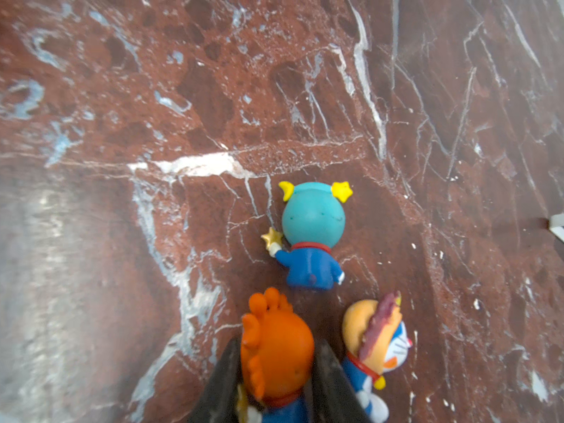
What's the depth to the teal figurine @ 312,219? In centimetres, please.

10.0 cm.

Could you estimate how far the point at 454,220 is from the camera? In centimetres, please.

17.9 cm.

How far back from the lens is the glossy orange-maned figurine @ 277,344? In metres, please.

0.081 m.

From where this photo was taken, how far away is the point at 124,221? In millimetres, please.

93 mm.

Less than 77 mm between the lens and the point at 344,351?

No.

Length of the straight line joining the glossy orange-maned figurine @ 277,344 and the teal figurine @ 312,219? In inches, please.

1.8 in.

